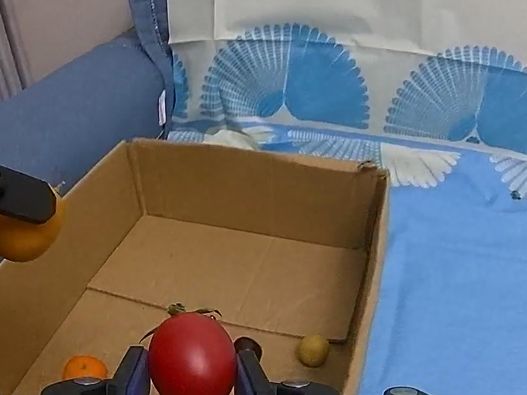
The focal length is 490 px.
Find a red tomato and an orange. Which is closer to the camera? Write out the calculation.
Red tomato: at (192, 362), depth ≈ 12.1 cm
Orange: at (83, 365), depth ≈ 37.4 cm
Comparison: 12.1 < 37.4
Answer: red tomato
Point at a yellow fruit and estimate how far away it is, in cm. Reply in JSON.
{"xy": [10, 238], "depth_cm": 19.9}
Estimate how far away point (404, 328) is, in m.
0.430
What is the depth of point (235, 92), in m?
0.725
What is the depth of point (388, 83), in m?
0.644
